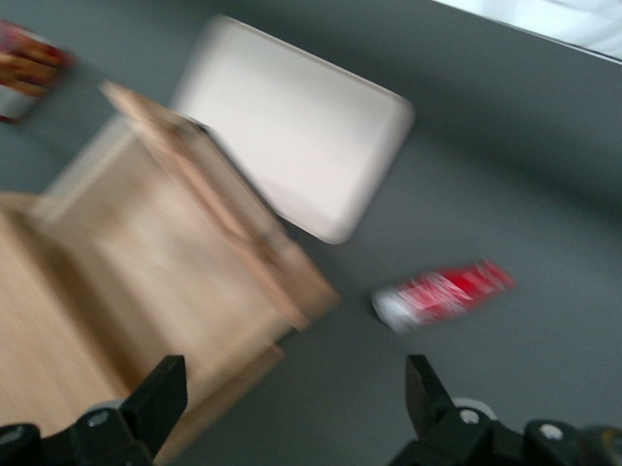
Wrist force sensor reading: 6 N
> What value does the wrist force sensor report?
6 N
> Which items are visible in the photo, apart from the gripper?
A wooden drawer, a white tray-like object, a red and white item, and a partly visible package.
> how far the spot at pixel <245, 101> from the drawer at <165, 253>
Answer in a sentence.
That's roughly 14.9 inches.
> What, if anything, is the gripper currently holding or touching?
It does not appear to be holding anything.
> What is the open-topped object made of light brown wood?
It is a wooden drawer that has been pulled open.
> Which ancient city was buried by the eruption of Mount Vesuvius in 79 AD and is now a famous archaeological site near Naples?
The city was Pompeii.
